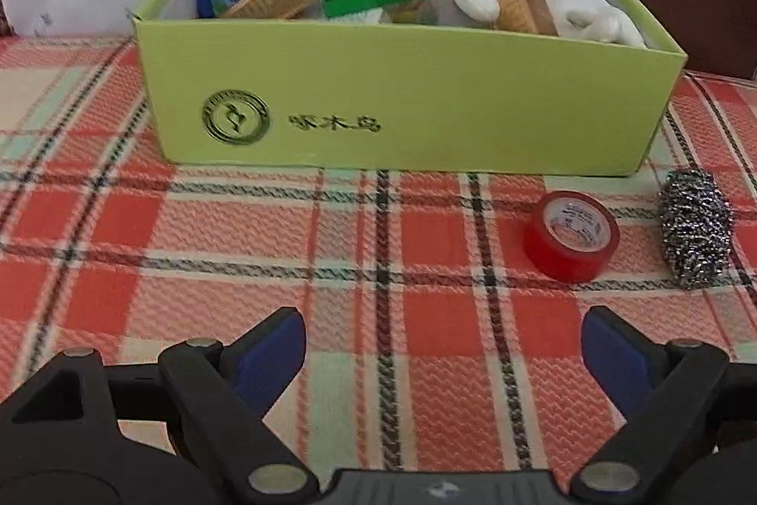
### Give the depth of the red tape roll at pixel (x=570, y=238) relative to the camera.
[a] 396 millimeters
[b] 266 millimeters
[b]

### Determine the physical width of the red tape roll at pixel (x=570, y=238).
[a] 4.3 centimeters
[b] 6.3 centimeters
[a]

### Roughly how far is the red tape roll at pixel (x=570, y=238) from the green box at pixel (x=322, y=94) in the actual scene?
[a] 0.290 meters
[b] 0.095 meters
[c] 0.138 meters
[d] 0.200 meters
[c]

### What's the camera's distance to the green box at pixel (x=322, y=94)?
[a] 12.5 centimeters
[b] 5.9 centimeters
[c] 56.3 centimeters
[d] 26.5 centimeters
[d]

